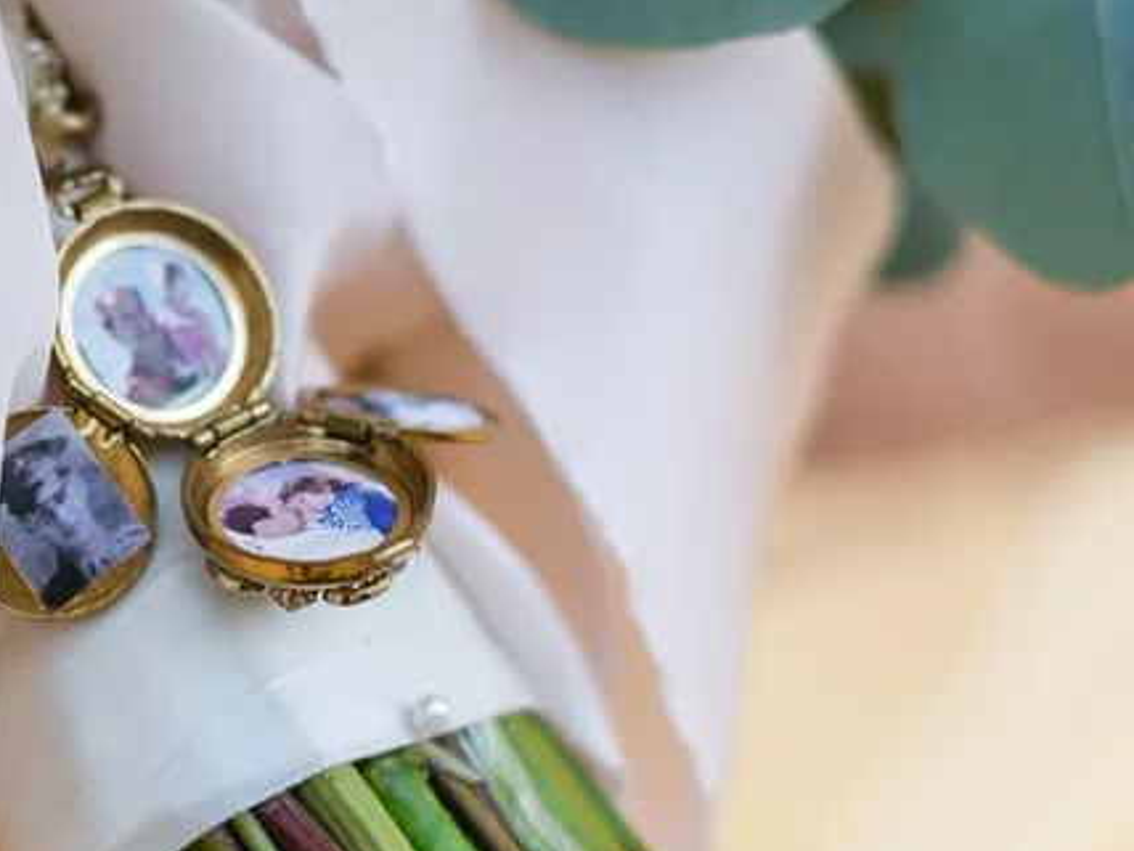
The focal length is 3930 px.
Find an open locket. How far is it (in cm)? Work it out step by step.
Position in the image: (213, 404)
Endpoints: (56, 338), (406, 560)
Size in pixels = √((406 − 56)² + (560 − 338)²) = 414 px
Actual size ≈ 4.3 cm
Depth = focal length × actual size / size in pixels = 3930 × 4.3 / 414 = 40.8 cm
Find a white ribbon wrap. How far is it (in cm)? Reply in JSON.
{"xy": [205, 719], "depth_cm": 40.3}
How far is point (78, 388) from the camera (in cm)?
41.7
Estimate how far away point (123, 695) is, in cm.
40.8
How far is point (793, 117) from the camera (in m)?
0.473
